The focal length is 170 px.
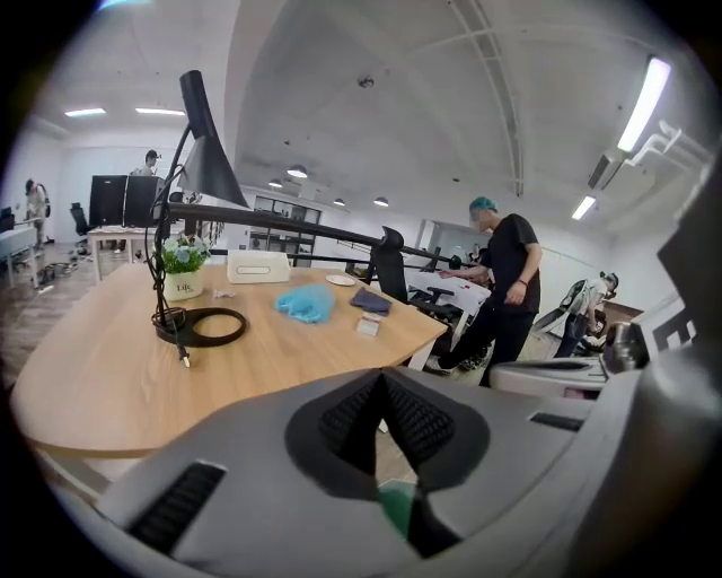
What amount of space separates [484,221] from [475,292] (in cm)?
80.8

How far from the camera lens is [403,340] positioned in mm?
490

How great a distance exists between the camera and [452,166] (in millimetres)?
3714

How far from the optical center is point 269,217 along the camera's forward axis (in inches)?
34.55

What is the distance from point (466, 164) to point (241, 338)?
5156mm

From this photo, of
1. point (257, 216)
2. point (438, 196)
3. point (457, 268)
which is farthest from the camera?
point (438, 196)

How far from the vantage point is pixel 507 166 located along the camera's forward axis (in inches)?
112.60

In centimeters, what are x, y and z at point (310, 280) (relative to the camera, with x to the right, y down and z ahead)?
(-30.5, -2.4, 78.8)

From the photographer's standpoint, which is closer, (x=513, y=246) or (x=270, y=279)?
(x=270, y=279)

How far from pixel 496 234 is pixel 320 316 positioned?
1.365m

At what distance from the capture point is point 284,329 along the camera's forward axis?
390 mm

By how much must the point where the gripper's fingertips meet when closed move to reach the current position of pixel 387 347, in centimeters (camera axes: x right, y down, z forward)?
(2.7, 11.2, 32.8)

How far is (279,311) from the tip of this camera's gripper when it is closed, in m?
0.454

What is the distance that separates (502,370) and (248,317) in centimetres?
50.9

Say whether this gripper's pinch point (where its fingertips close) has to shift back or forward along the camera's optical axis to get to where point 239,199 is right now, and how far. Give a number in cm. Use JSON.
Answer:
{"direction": "forward", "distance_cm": 14.3}

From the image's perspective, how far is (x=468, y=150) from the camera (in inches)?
114.38

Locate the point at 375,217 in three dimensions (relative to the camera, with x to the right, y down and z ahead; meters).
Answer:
(0.030, -2.510, 5.997)

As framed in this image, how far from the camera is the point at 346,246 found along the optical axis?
6.537 m

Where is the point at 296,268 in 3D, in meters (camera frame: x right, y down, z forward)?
(-0.444, -0.099, 0.912)

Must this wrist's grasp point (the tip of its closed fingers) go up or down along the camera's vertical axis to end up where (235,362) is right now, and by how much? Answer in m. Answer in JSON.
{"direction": "down", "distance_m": 0.089}

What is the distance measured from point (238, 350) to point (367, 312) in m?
0.423

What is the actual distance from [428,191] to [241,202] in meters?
5.840

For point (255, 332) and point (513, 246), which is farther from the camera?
point (513, 246)

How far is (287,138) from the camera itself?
3.002 m

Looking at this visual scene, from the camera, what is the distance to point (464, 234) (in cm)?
529.0

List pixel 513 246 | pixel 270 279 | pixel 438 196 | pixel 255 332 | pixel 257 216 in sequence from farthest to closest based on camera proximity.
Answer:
1. pixel 438 196
2. pixel 513 246
3. pixel 257 216
4. pixel 270 279
5. pixel 255 332

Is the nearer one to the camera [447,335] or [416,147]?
[447,335]
